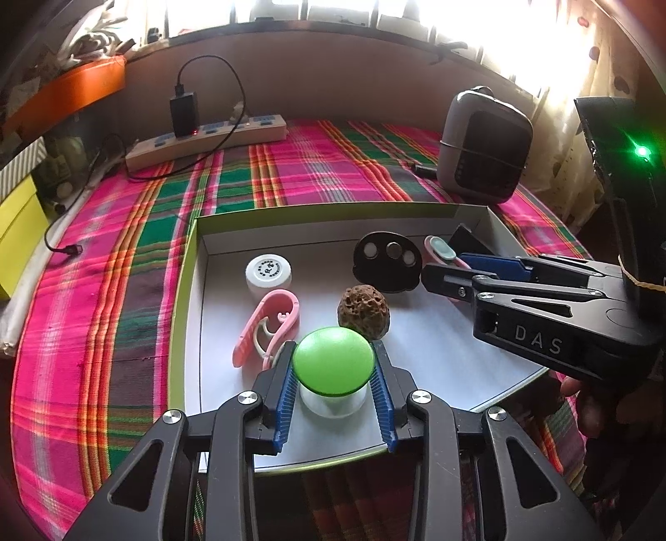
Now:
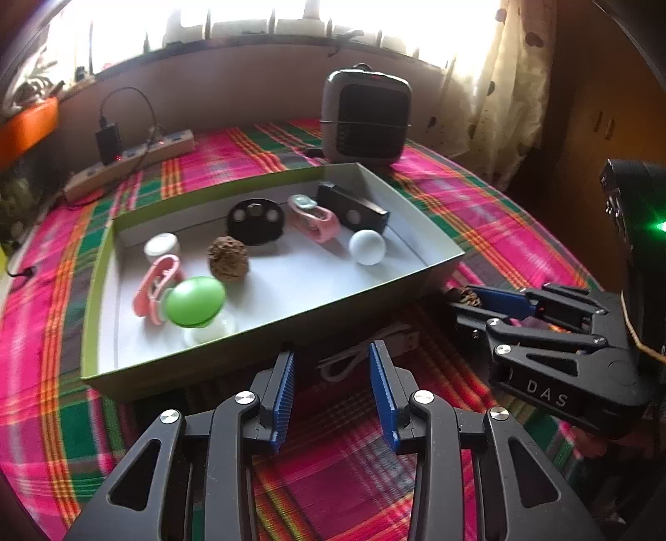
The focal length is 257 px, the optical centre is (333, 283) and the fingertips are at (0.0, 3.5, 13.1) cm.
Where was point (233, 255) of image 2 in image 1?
[381, 316]
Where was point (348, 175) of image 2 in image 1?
[475, 218]
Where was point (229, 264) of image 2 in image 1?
[372, 326]
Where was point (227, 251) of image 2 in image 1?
[373, 310]
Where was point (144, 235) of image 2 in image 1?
[235, 245]
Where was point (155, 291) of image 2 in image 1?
[267, 340]
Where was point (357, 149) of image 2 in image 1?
[474, 182]
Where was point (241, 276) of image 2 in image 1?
[379, 338]
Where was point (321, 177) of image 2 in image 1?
[450, 216]
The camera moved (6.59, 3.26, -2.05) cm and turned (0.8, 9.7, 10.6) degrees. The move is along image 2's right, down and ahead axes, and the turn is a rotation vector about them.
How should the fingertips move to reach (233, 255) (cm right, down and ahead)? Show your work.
In image 1: (381, 316)
Lens distortion: small
Corrected for the turn = (381, 316) rotated by (-0.8, -9.7, -10.6) degrees = (343, 314)
Parallax in x = 343 − 233 = 110 px
Pixels from centre = 343 − 333 = 10 px
Depth = (focal length × move right − pixels from centre × move ahead) / parallax = (257 × 6.59 − 10 × (-2.05)) / 110 = (1693.63 − (-20.5)) / 110 = 1714.13 / 110 = 15.6 cm
Right of the camera ≈ -6.3 cm
Down from the camera ≈ -1.8 cm
From the fingertips = (right, down, depth) − fingertips = (-6.3, -1.8, 15.6) − (0.0, 3.5, 13.1) = (-6.3, -5.3, 2.5) cm
Between the fingers? no
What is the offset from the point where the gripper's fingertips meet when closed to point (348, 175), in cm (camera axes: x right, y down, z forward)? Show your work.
In image 1: (475, 218)
Lens distortion: too large to triangulate
Depth ≈ 24.5 cm
Right of the camera ≈ 1.5 cm
Down from the camera ≈ -11.0 cm
From the fingertips = (right, down, depth) − fingertips = (1.5, -11.0, 24.5) − (0.0, 3.5, 13.1) = (1.5, -14.5, 11.4) cm
Between the fingers? no
